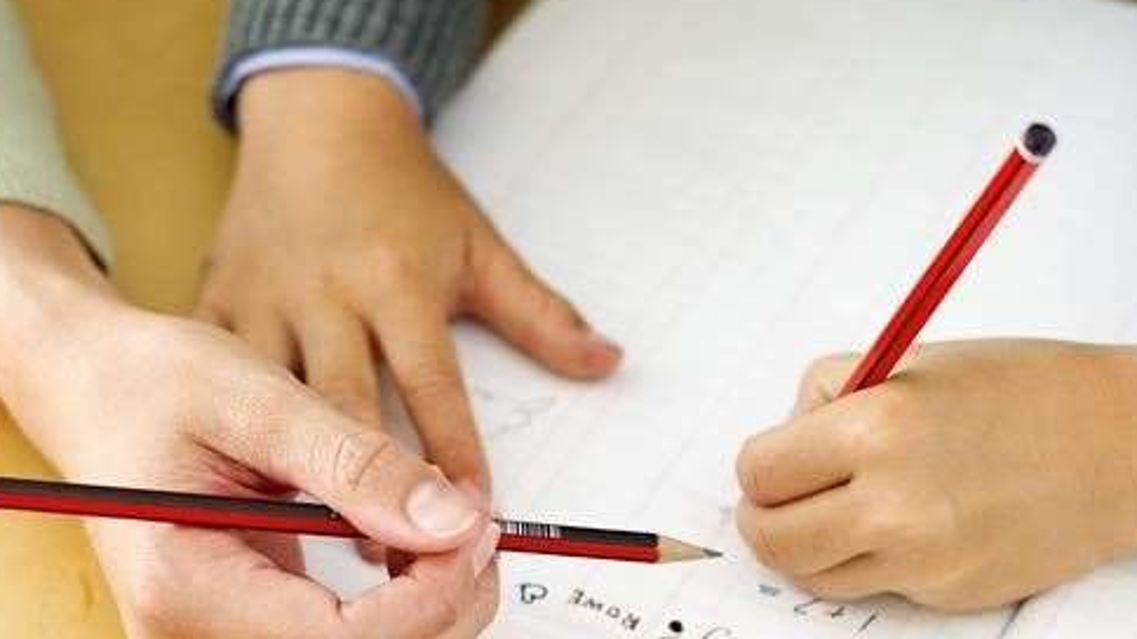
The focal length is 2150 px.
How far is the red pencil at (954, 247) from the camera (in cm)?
68.9
